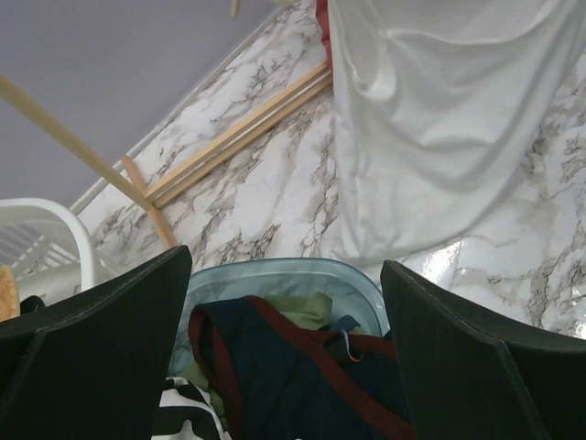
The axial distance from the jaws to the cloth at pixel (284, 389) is 1.3 cm.
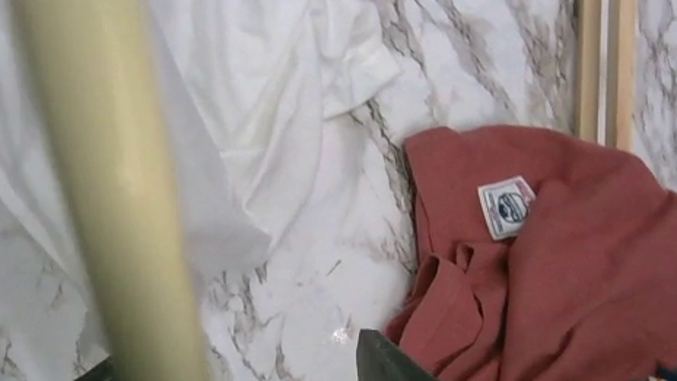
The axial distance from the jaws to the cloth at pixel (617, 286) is 14.4 cm.
